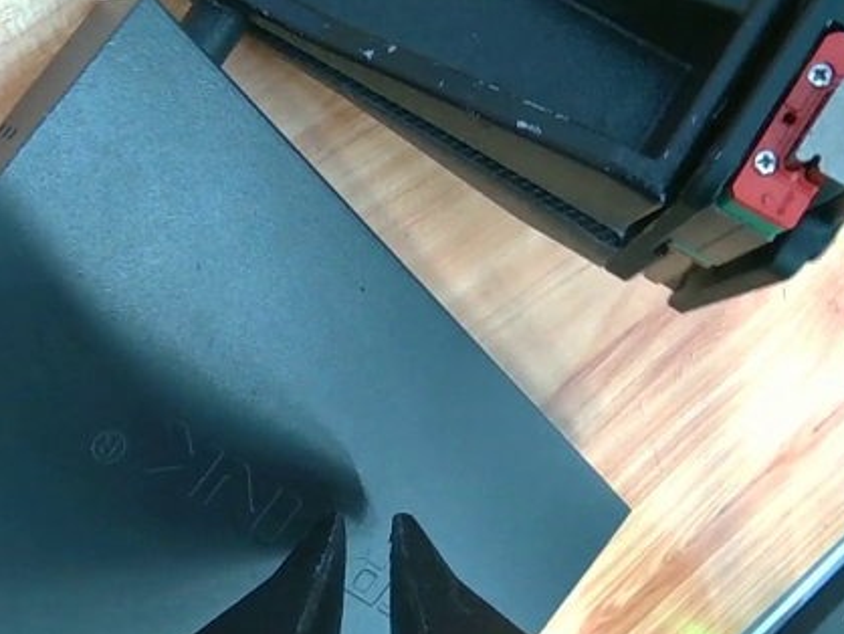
In gripper-forward terms, how far away is the squarer black slab from the tips? Reply in plain English.
Counting only the direction the gripper points, the squarer black slab is ahead of the jaw tips by 0.7 cm.

so is the squarer black slab left of the tool tip or what
Reply YES or NO.
YES

